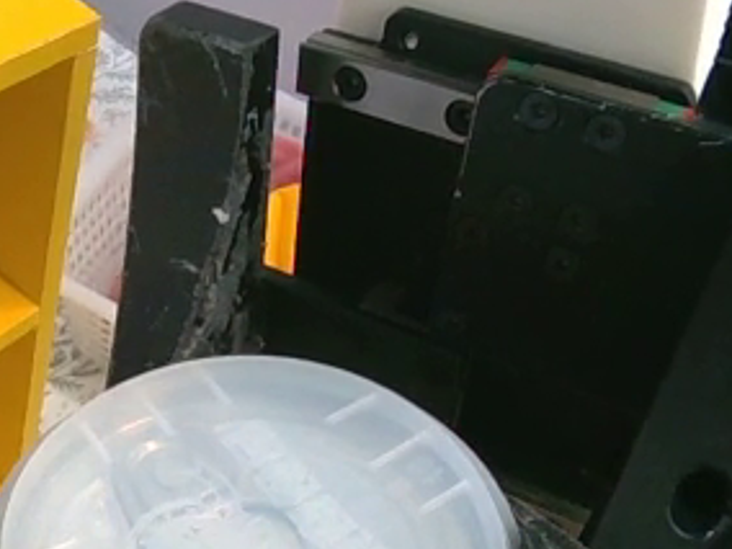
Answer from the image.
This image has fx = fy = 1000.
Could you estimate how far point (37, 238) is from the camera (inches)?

16.9in or so.

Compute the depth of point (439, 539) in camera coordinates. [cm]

I'd say 11.7cm.

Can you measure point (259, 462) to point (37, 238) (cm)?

It's about 33.6cm.

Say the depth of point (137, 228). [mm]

Depth: 168mm.

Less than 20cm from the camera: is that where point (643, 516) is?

Yes

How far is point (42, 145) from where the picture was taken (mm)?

It's 395mm away.

